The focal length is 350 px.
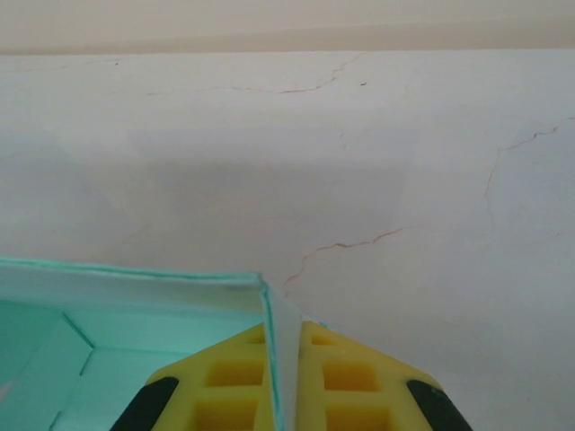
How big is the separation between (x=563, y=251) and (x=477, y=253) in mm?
54

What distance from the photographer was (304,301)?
223mm

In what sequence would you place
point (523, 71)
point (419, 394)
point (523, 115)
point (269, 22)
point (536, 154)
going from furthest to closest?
point (269, 22), point (523, 71), point (523, 115), point (536, 154), point (419, 394)

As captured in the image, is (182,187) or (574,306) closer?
(574,306)

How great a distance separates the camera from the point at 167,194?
28.0 centimetres

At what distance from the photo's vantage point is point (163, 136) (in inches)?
12.44

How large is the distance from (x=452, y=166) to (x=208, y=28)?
0.939ft

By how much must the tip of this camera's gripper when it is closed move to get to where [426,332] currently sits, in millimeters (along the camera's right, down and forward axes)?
(81, 35, 112)

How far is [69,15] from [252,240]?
0.34m

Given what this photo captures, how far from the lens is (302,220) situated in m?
0.26

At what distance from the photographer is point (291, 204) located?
0.26 metres

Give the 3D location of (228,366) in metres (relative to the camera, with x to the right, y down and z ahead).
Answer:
(-0.011, 0.030, 0.071)

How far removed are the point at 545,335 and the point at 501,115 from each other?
0.18 m

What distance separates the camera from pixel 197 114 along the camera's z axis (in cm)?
32.9

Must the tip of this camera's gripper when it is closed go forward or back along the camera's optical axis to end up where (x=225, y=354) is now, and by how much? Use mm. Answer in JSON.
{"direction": "back", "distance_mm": 21}

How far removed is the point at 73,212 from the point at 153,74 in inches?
6.84

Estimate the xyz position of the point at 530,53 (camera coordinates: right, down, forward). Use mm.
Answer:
(236, -157, 338)

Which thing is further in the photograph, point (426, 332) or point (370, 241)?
point (370, 241)

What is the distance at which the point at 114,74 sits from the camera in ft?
1.23

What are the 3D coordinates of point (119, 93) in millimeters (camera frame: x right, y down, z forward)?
(-169, -124, 356)

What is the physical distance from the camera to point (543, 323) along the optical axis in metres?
0.20

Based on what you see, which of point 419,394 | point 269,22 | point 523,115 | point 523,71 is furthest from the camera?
point 269,22

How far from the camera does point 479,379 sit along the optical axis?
19.1cm

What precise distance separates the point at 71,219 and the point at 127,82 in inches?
6.70

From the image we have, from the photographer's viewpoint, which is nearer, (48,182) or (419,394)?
(419,394)

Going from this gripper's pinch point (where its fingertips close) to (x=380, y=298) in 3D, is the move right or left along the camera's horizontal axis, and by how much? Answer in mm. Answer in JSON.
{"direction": "right", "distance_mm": 58}

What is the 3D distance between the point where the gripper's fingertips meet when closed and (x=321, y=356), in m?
0.02
